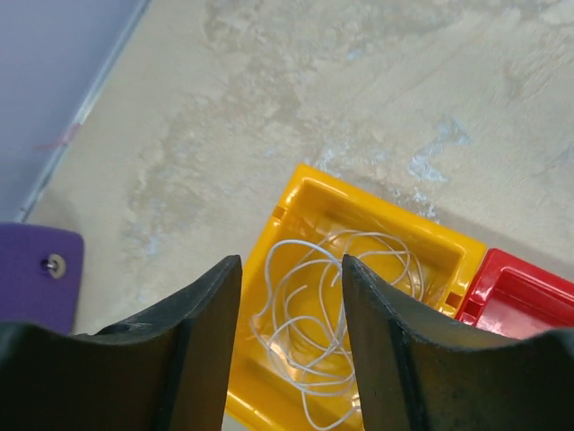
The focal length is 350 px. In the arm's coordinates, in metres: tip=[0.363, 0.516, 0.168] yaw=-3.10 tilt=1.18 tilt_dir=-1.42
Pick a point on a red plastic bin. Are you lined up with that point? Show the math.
Red plastic bin: at (521, 312)
Spot straight below the gripper: (339, 292)
Gap right in the image ≈ 0.126 m
Gap up in the image ≈ -0.017 m
Image right, in the arm's axes = (cos(yaw), sin(yaw)) = (cos(-3.10), sin(-3.10)) = (-0.999, -0.042)
Image up, in the arm's axes = (-sin(yaw), cos(yaw)) = (0.042, -0.999)
Move = gap right × image right + gap up × image up = 0.126 × (-0.999, -0.042) + (-0.017) × (0.042, -0.999) = (-0.127, 0.012) m
Goal = tip + move = (0.363, 0.516) + (-0.127, 0.012) = (0.236, 0.528) m
Length of the move = √((-0.127)² + 0.012²) = 0.128 m
Lined up (within 0.02 m)? 0.128 ≥ 0.02, so no
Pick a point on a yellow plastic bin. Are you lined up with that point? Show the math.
Yellow plastic bin: at (317, 206)
Spot straight below the gripper: (339, 292)
Gap right in the image ≈ -0.005 m
Gap up in the image ≈ 0.053 m
Image right, in the arm's axes = (cos(yaw), sin(yaw)) = (cos(-3.10), sin(-3.10)) = (-0.999, -0.042)
Image up, in the arm's axes = (-sin(yaw), cos(yaw)) = (0.042, -0.999)
Move = gap right × image right + gap up × image up = -0.005 × (-0.999, -0.042) + 0.053 × (0.042, -0.999) = (0.007, -0.053) m
Goal = tip + move = (0.363, 0.516) + (0.007, -0.053) = (0.370, 0.463) m
Length of the move = √(0.007² + (-0.053)²) = 0.053 m
Lined up (within 0.02 m)? 0.053 ≥ 0.02, so no
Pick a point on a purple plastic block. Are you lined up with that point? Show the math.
Purple plastic block: at (42, 300)
Spot straight below the gripper: (339, 292)
Gap right in the image ≈ -0.251 m
Gap up in the image ≈ -0.006 m
Image right, in the arm's axes = (cos(yaw), sin(yaw)) = (cos(-3.10), sin(-3.10)) = (-0.999, -0.042)
Image up, in the arm's axes = (-sin(yaw), cos(yaw)) = (0.042, -0.999)
Move = gap right × image right + gap up × image up = -0.251 × (-0.999, -0.042) + (-0.006) × (0.042, -0.999) = (0.250, 0.017) m
Goal = tip + move = (0.363, 0.516) + (0.250, 0.017) = (0.613, 0.533) m
Length of the move = √(0.250² + 0.017²) = 0.251 m
Lined up (within 0.02 m)? 0.251 ≥ 0.02, so no
